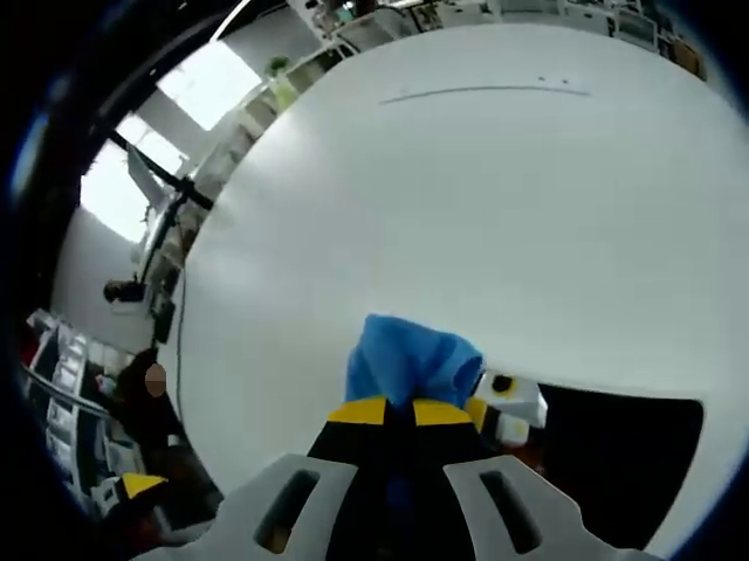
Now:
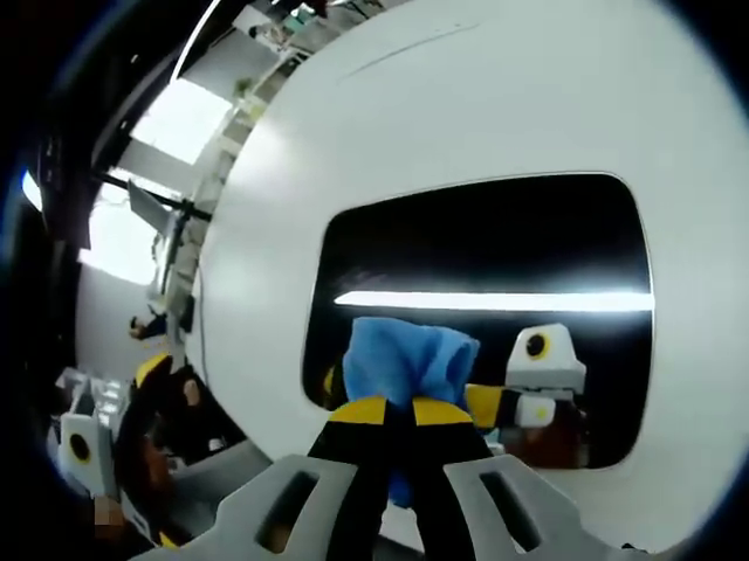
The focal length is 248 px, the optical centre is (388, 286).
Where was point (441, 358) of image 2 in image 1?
moved
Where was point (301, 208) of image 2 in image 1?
[333, 292]
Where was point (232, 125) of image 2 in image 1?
[256, 101]
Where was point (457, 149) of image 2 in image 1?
[585, 319]
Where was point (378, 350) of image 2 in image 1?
moved
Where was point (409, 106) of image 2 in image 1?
[522, 198]
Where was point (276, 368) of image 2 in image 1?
hidden
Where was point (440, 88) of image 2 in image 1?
[566, 187]
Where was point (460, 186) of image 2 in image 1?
[581, 391]
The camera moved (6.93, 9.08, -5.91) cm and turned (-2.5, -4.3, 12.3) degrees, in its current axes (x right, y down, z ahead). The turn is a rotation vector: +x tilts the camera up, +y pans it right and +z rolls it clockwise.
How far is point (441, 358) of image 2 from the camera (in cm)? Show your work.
Match in image 1: it moved, so can't triangulate
Depth ≈ 10.7 cm
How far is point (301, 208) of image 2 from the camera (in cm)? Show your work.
Match in image 1: (333, 292)
Lens distortion: too large to triangulate
Depth ≈ 25.4 cm
